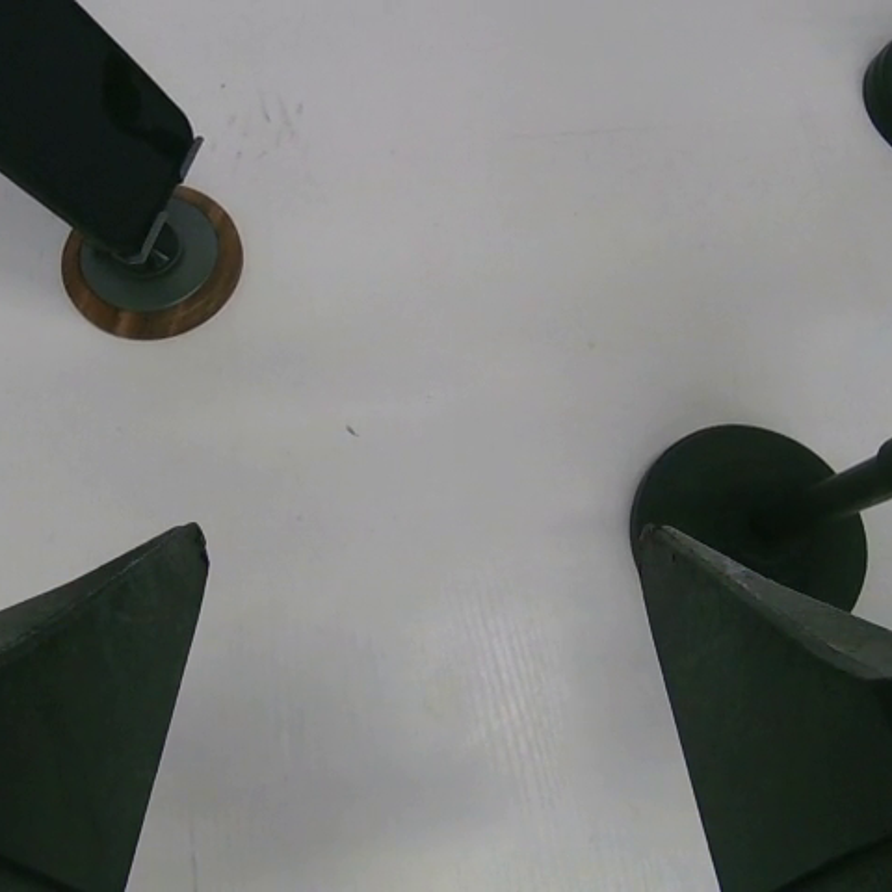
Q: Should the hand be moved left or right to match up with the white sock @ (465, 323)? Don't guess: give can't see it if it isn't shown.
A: can't see it
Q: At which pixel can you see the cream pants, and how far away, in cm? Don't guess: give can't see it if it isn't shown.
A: can't see it
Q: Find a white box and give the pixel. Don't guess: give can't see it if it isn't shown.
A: can't see it
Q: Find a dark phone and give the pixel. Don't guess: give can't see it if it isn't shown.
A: (8, 84)
